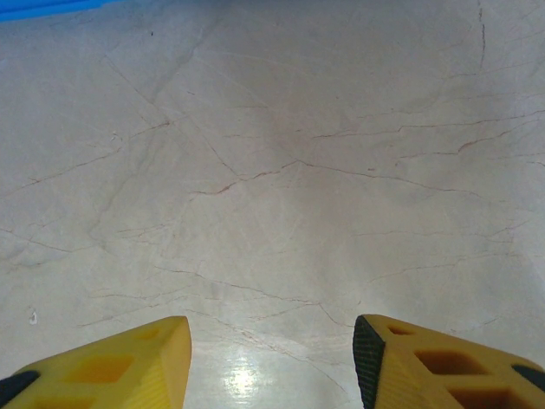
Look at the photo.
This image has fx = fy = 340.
(1) How far apart are the surface at (475, 15) and the surface at (369, 59) in real space, point to point? In centimetres, please.
Solution: They're about 6.0cm apart.
(2) How far from the surface at (142, 179) is the surface at (467, 338)? In centimetres, please.
Solution: Roughly 21.6cm.
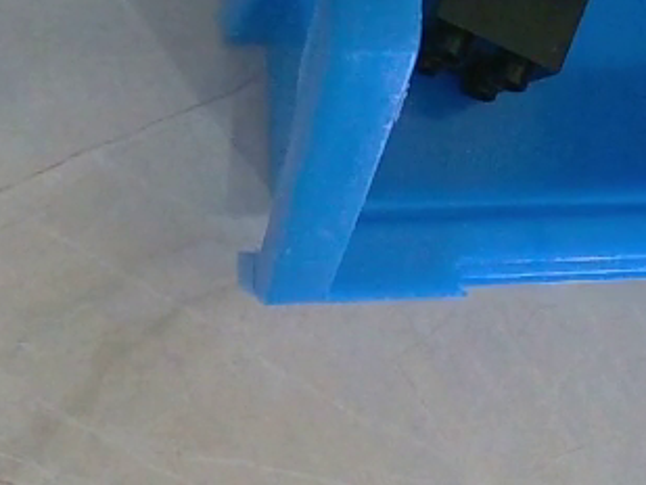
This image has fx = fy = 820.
(3) How far apart are the surface at (557, 205) and the surface at (182, 203) in real space, point to point? In centimetres, please.
Solution: They're about 9.8cm apart.
(4) How far from the surface at (38, 28) is the surface at (469, 270)? In centimetres, please.
Solution: Roughly 11.6cm.
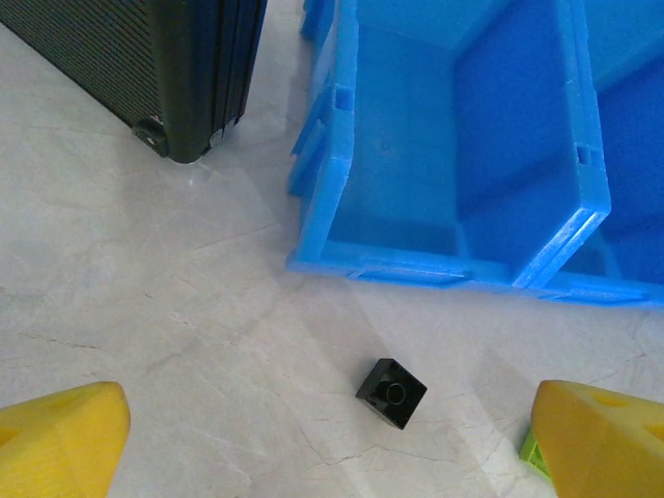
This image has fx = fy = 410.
(5) How far apart are the surface at (76, 295) and the surface at (17, 292) in real space, point to point? In centimetres, please.
Solution: They're about 3.0cm apart.
(6) How far from the surface at (313, 133) is the surface at (490, 376)? In centimetres, please.
Solution: Roughly 22.5cm.
